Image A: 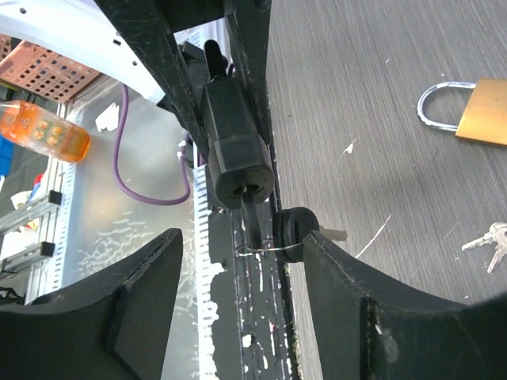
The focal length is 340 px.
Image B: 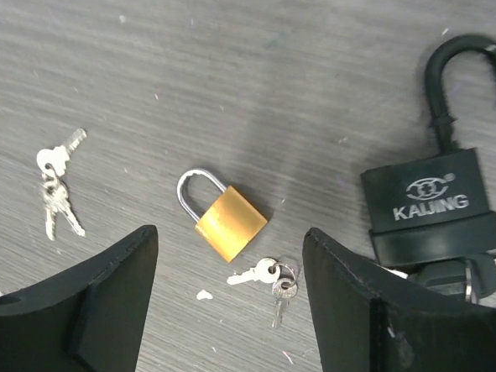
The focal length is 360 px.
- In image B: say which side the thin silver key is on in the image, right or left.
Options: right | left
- left
